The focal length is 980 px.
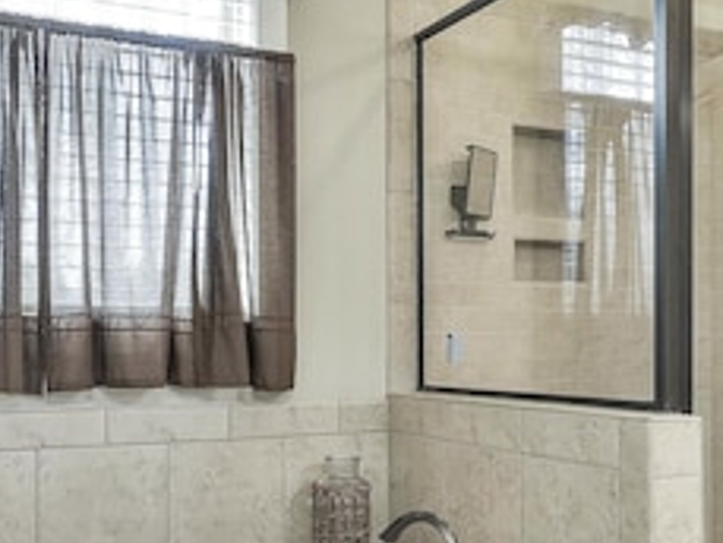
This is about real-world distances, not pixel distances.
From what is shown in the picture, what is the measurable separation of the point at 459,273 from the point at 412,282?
146 millimetres

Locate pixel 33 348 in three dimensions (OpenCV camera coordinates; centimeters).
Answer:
(-83, 20, 245)

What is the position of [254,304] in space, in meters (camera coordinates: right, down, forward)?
(-0.30, 0.10, 2.72)

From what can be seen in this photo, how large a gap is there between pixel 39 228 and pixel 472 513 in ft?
4.33

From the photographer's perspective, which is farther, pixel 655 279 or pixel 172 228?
pixel 172 228

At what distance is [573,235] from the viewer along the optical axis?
2.81 metres

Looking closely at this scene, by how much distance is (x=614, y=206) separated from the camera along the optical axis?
2572mm

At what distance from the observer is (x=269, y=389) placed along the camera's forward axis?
8.97ft

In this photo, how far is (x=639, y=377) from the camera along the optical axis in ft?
7.20

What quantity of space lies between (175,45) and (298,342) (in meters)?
0.88

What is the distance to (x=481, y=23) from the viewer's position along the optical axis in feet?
9.65

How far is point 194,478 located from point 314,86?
1172 millimetres

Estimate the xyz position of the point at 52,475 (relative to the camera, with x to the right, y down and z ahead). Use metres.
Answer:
(-0.79, 0.52, 2.46)

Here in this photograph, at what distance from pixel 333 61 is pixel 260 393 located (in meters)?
0.99

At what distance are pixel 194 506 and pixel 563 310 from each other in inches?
45.1

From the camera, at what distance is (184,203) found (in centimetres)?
265

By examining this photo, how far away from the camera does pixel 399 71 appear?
304 cm

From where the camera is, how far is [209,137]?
2.69m

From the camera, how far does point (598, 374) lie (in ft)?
7.86

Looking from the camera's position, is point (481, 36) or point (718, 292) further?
point (481, 36)
